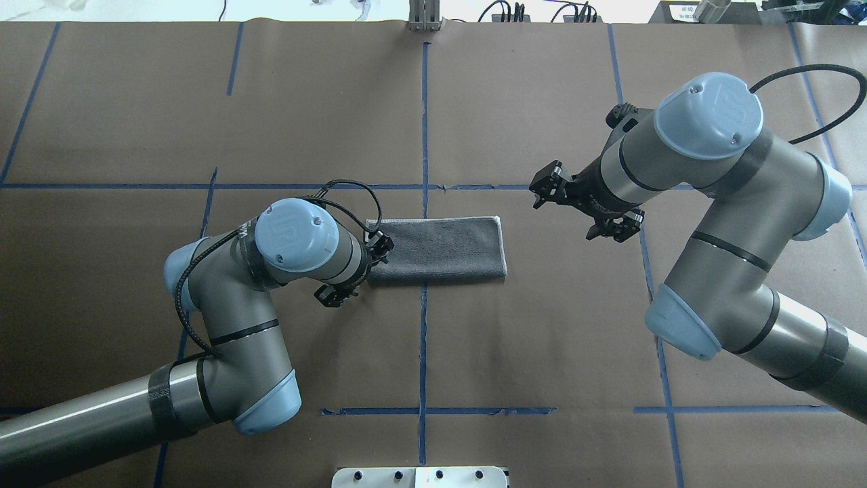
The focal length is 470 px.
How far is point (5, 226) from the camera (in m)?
0.86
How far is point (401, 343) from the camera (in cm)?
79.4
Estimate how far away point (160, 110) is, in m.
0.95
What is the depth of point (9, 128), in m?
0.93
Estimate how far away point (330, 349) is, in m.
0.79
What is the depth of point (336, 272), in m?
0.58
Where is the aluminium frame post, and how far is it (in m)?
(424, 15), 0.992 m
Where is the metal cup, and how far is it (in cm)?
(708, 11), 106.9 cm
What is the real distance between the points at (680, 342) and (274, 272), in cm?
41.9
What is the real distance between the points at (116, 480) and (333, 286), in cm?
44.1
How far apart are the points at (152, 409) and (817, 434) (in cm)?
94.7
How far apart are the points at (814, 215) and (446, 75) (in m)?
0.72
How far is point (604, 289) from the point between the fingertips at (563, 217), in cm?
19.8
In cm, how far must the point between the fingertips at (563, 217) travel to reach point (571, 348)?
23.2
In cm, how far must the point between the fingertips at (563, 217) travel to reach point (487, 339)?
24.2
